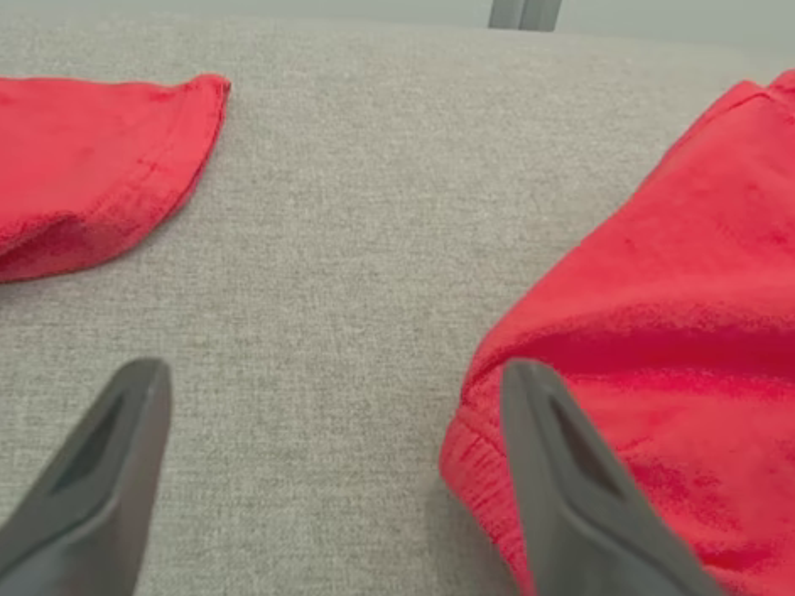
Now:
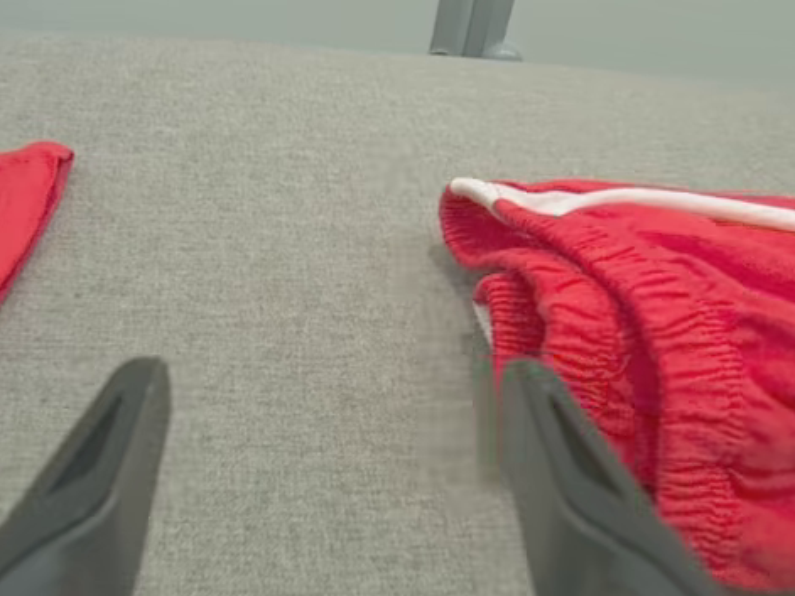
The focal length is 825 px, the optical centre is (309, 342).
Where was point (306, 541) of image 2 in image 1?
[464, 339]
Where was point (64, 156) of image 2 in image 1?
[225, 85]
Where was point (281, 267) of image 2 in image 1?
[411, 165]
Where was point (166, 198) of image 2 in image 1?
[308, 119]
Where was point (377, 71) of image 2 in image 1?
[463, 33]
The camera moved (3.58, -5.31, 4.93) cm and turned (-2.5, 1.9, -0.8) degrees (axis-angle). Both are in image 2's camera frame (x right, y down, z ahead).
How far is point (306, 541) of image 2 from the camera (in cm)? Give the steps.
In image 1: (464, 339)
Lens distortion: small
Without the rotation = (464, 339) rotated by (2.5, -1.9, 0.8) degrees = (436, 305)
Parallax in y = 305 − 541 = -236 px
Pixels from centre = 305 − 342 = -37 px
Depth = (focal length × move down − pixels from centre × move ahead) / parallax = (825 × (-5.31) − (-37) × 4.93) / (-236) = (-4380.75 − (-182.41)) / (-236) = -4198.34 / (-236) = 17.8 cm
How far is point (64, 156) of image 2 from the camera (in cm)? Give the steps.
In image 1: (225, 85)
Lens distortion: small
Without the rotation = (225, 85) rotated by (2.5, -1.9, 0.8) degrees = (200, 42)
Parallax in x = 200 − 64 = 136 px
Pixels from centre = 200 − 309 = -109 px
Depth = (focal length × move right − pixels from centre × move ahead) / parallax = (825 × 3.58 − (-109) × 4.93) / 136 = (2953.5 − (-537.37)) / 136 = 3490.87 / 136 = 25.7 cm
